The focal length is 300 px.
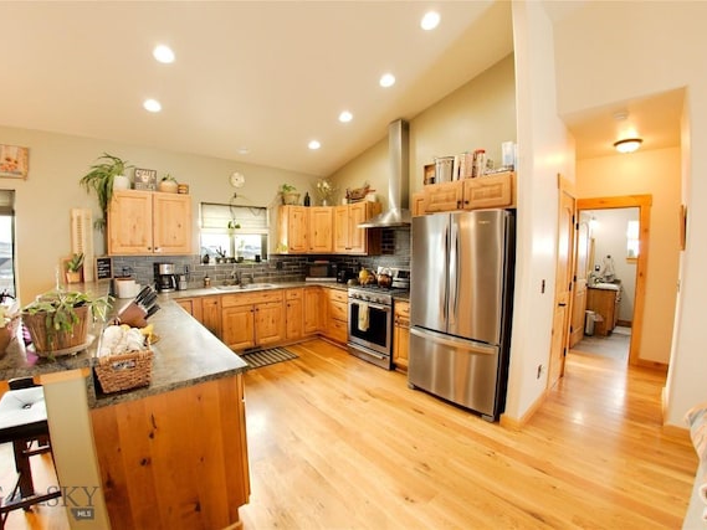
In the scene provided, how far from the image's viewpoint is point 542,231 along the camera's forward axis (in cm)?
264

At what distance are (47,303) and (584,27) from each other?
13.7ft

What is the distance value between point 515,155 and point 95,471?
351cm

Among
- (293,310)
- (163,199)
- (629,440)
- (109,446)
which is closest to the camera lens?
(109,446)

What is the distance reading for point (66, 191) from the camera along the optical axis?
336 centimetres

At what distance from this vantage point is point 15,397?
1658 millimetres

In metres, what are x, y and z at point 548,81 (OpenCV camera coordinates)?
(1.72, -1.63, 2.71)

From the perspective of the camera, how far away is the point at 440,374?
2975mm

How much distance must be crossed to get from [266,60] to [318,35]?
54 cm

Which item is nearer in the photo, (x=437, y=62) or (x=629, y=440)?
(x=629, y=440)

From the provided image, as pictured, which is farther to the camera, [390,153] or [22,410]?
[390,153]

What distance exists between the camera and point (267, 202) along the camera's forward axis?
16.1 feet

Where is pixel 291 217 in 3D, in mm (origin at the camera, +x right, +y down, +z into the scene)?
(-998, -752, 4762)

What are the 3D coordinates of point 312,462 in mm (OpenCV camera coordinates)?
(-296, 1409, 2135)

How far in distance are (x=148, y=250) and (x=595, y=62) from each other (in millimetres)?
4960

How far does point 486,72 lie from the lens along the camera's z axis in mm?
3405

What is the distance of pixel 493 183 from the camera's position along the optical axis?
8.98ft

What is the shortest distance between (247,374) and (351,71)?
3.54 m

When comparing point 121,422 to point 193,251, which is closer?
point 121,422

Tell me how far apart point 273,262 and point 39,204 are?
287cm

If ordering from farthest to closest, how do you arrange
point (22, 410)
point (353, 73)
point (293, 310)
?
point (293, 310) → point (353, 73) → point (22, 410)

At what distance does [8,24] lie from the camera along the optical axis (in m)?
2.10

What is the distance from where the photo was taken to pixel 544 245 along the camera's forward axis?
8.91 feet
